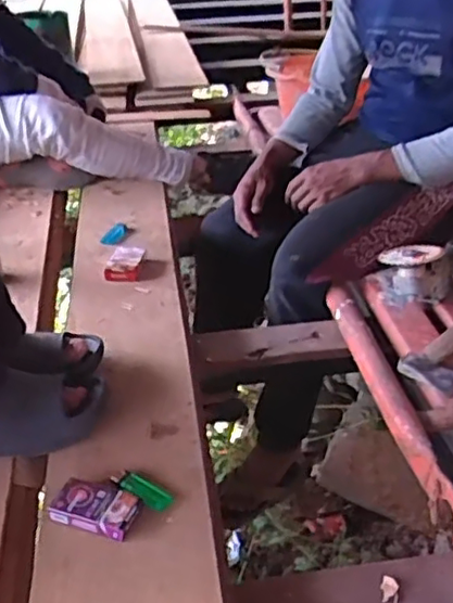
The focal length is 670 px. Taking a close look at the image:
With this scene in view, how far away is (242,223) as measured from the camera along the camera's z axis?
1.31m

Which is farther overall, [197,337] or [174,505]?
[197,337]

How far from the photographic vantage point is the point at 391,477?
1.87 m

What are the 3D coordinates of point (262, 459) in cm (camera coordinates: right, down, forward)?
(7.4, 32.5, 135.4)

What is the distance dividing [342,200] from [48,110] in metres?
0.65

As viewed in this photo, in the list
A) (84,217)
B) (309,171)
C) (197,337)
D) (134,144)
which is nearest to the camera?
(197,337)

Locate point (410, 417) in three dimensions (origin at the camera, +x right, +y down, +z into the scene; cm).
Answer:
(23.9, 15.1, 86.4)

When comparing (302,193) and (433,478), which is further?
(302,193)

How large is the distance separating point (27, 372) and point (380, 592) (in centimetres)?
51.0

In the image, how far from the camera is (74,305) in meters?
1.13

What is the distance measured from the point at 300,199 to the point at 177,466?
25.63 inches

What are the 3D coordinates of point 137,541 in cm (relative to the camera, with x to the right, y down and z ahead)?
(-9.6, 25.9, 70.4)

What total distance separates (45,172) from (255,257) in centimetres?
52.4

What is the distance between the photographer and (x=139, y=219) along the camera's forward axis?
1.42 m

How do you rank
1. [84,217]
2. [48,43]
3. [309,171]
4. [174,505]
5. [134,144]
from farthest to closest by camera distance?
[48,43] → [134,144] → [84,217] → [309,171] → [174,505]

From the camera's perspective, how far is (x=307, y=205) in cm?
127.2

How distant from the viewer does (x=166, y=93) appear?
2243mm

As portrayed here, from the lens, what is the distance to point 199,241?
58.20 inches

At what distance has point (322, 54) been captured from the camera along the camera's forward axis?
1.40 metres

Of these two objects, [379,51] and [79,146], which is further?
[79,146]

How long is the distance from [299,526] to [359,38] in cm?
130.0

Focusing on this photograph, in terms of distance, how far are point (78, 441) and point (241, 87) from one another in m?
2.08

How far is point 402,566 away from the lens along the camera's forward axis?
28.43 inches
